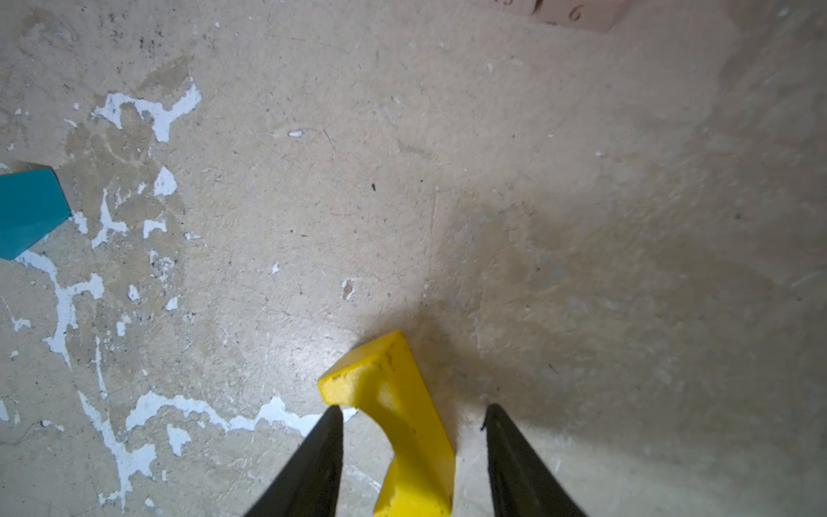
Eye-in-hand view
What planar nudge makes the fingers point straight at the yellow arch block seen at 403,425? Answer in a sentence.
=> The planar move that aligns the end effector with the yellow arch block seen at 403,425 is 0.2 centimeters to the left and 0.6 centimeters down.
